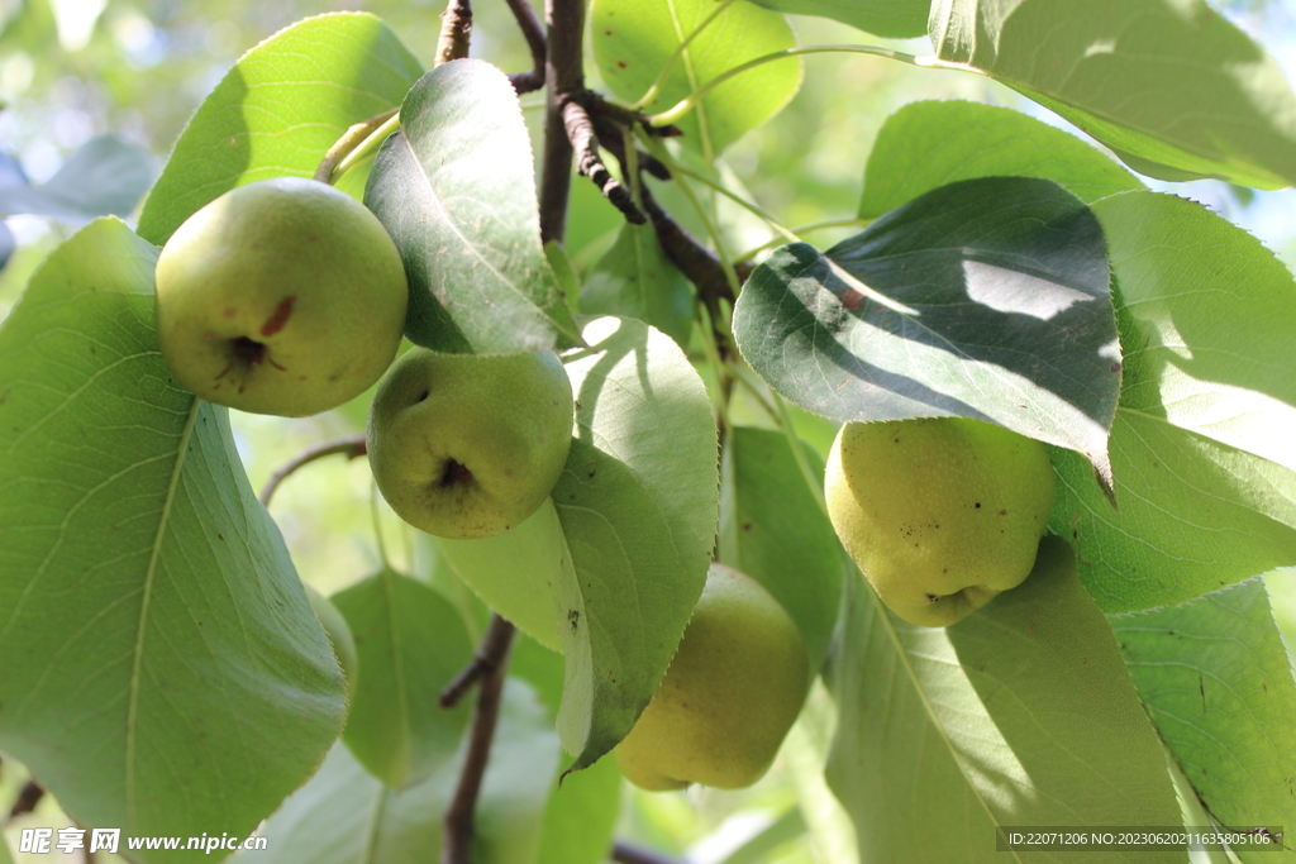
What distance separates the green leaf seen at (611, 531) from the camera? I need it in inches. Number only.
10

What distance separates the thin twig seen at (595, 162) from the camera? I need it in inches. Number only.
11

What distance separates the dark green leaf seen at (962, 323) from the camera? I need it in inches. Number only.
10

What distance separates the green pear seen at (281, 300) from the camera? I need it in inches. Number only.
9

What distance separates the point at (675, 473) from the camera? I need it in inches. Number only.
10

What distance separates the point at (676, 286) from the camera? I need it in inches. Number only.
14

